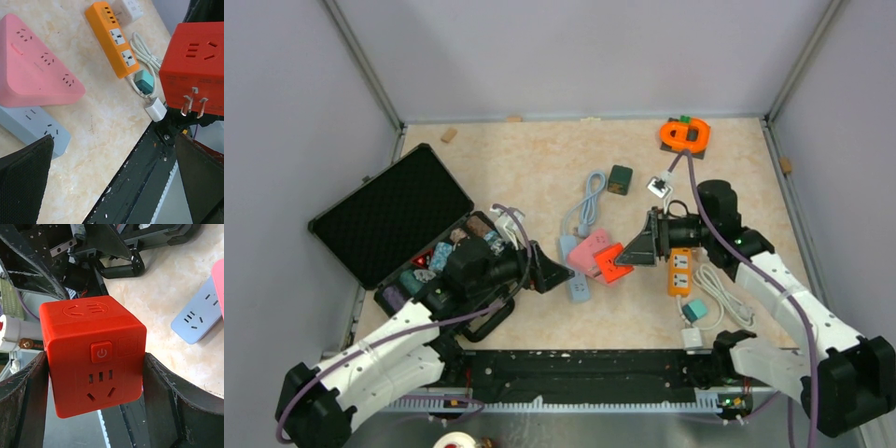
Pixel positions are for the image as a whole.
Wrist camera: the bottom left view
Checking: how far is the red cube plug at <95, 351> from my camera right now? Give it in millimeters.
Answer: About 122 mm
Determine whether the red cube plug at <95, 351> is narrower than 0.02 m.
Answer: No
